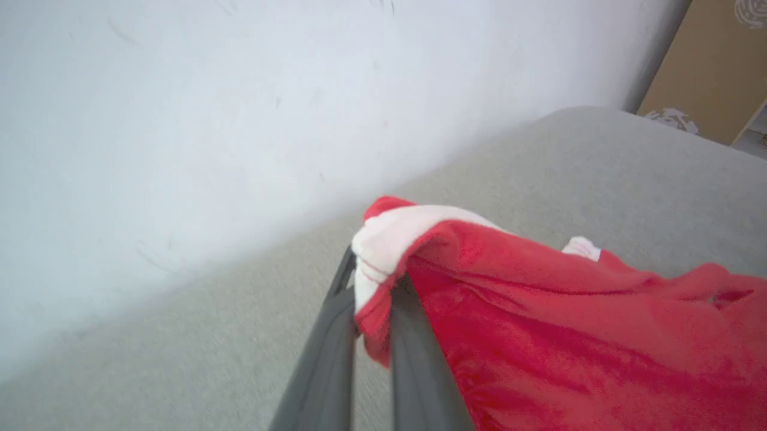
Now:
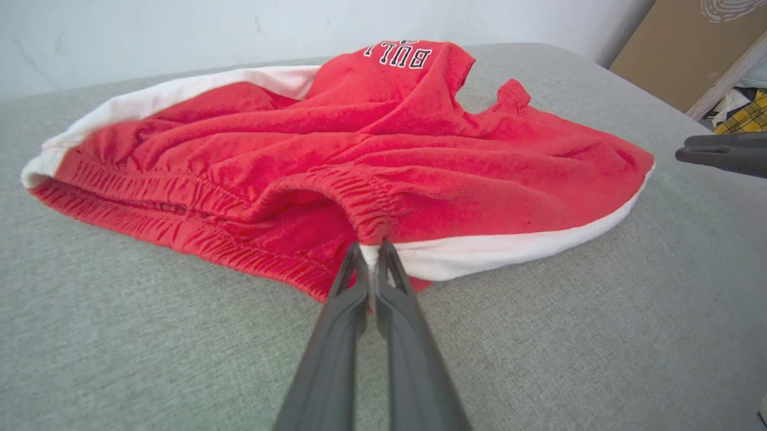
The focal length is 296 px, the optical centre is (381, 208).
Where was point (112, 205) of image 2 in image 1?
out of view
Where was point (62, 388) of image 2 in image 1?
out of view
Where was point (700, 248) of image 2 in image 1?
out of view
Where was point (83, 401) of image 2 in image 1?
out of view
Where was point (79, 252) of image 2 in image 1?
out of view
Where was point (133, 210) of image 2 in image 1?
out of view
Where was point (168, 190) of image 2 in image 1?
out of view
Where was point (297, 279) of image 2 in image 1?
out of view
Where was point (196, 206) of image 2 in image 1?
out of view
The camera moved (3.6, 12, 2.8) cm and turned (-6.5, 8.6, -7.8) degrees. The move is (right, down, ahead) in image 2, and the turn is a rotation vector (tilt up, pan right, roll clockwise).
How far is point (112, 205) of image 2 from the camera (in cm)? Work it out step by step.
In image 1: out of view, so can't triangulate
Depth ≈ 14.6 cm
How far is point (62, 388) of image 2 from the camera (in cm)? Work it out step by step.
In image 1: out of view, so can't triangulate
Depth ≈ 10.2 cm
